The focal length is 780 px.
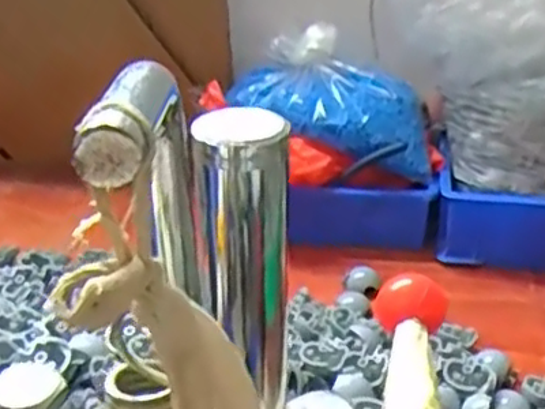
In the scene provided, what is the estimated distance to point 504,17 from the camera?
78.3 centimetres

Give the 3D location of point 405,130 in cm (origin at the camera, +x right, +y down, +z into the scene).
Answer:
(14.7, -8.2, 86.0)

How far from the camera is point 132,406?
14.0 centimetres

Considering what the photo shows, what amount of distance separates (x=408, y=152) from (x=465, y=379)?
0.30m

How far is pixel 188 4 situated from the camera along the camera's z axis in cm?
94.8

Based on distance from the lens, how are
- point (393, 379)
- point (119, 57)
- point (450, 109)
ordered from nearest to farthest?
point (393, 379) < point (450, 109) < point (119, 57)

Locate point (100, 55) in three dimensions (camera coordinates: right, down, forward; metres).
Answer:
(-0.377, -0.326, 1.711)

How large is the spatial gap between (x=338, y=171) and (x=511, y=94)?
20.2cm

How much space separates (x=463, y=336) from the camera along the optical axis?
701 millimetres

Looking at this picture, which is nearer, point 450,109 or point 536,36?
point 536,36

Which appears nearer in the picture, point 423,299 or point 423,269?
point 423,299

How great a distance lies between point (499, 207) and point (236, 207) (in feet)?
2.04

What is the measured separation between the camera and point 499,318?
2.453ft

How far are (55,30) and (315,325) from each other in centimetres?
114.5

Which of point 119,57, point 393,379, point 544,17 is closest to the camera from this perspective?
point 393,379

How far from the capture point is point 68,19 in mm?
1613

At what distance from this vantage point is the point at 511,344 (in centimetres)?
71.4

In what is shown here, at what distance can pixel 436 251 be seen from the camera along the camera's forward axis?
2.816ft

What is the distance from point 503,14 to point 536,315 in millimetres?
303

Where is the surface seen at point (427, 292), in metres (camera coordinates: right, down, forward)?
(0.080, 0.045, 0.400)

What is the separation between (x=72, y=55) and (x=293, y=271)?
1059 mm

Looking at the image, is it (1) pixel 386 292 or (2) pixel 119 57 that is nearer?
(1) pixel 386 292

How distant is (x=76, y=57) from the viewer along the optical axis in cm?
168.5
